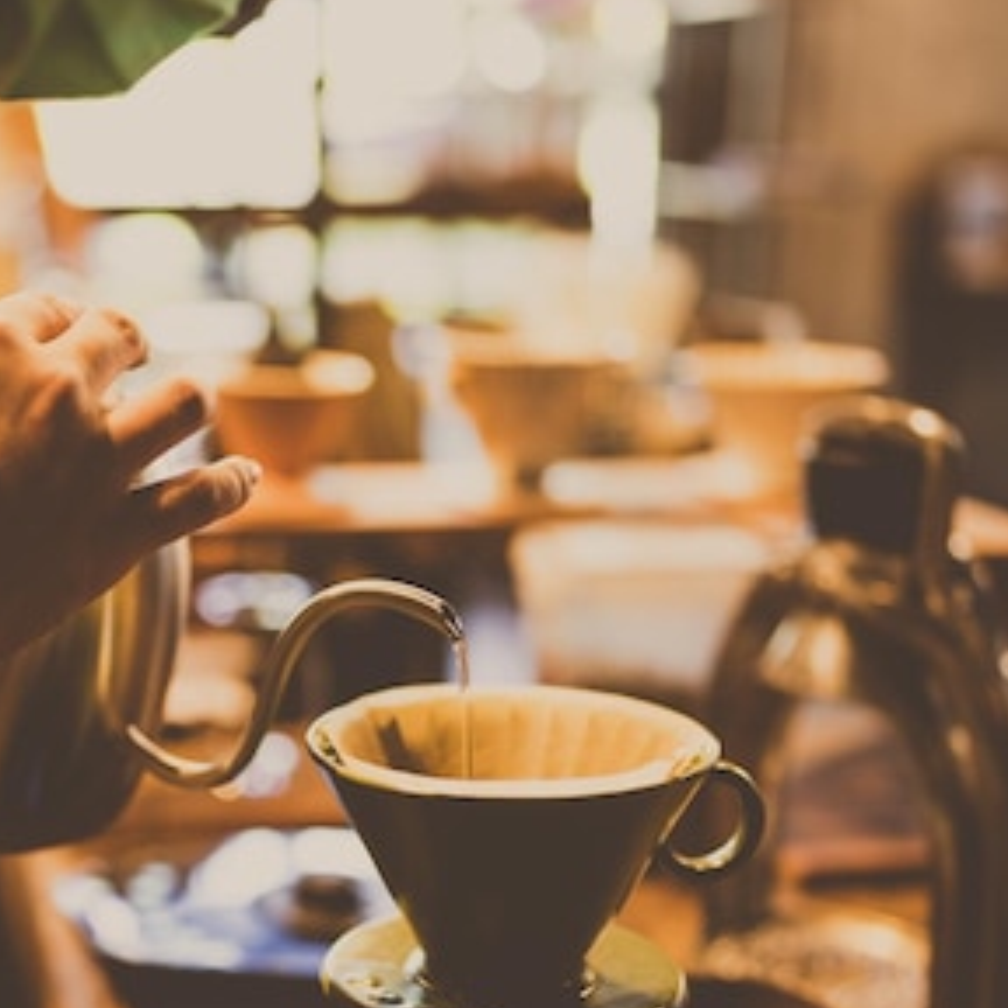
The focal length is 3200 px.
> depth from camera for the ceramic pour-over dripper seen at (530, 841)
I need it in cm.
85.6 centimeters.
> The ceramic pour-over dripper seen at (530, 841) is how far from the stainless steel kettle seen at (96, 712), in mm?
193 millimeters.
